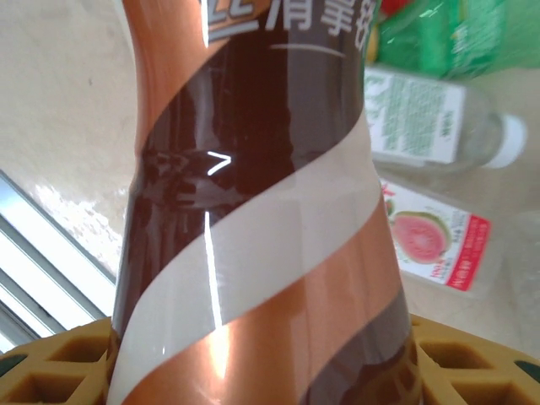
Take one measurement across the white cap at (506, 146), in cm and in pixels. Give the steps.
Real span ≈ 3.7 cm
Endpoints: (500, 167), (517, 116)
Apparent span = √((517 - 500)² + (167 - 116)²) = 54 px
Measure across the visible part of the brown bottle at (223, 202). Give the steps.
Real span ≈ 4.9 cm
Endpoints: (129, 202), (382, 202)
Apparent span = 382 - 129 = 253 px
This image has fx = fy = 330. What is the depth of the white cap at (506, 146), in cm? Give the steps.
Depth = focal length × real span / apparent span = 330 × 3.7 / 54 = 22.6 cm
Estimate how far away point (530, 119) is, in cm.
27.3
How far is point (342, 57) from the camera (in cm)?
6.1
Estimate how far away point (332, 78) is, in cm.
6.1
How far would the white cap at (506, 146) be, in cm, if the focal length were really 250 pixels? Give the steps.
Depth = focal length × real span / apparent span = 250 × 3.7 / 54 = 17.1 cm
